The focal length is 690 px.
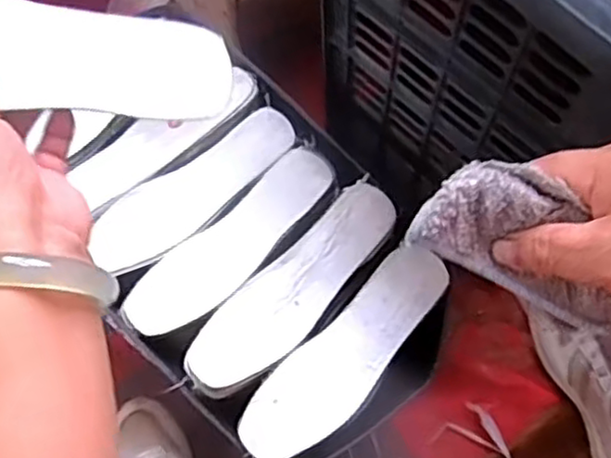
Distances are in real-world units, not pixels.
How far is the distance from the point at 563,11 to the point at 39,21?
29.3 centimetres

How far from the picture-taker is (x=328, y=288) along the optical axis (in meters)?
0.626

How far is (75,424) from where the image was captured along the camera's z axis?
0.930 ft

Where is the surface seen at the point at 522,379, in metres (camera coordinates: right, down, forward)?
(0.244, 0.169, 0.765)

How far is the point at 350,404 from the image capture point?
59.8 centimetres

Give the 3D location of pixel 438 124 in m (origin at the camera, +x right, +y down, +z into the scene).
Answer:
(0.123, -0.097, 0.633)

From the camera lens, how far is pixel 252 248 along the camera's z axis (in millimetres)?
660

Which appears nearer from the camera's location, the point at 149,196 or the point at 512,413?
the point at 149,196

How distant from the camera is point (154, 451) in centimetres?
70.8

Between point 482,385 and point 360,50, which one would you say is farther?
point 482,385

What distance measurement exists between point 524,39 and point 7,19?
1.039 ft

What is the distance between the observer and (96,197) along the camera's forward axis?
0.671 meters

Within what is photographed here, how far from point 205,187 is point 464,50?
11.62 inches

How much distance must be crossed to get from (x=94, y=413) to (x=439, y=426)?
551 millimetres

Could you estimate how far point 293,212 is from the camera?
668mm

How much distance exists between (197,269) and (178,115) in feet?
0.951

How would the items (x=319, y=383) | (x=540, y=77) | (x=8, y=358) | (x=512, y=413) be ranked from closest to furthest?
(x=8, y=358)
(x=540, y=77)
(x=319, y=383)
(x=512, y=413)

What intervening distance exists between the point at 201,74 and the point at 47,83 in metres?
0.081

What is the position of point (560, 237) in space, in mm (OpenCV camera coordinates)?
(109, 4, 291)

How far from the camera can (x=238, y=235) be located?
663 mm

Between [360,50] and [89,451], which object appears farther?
[360,50]

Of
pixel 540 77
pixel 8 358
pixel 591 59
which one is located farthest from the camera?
pixel 540 77

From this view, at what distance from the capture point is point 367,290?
2.082 ft
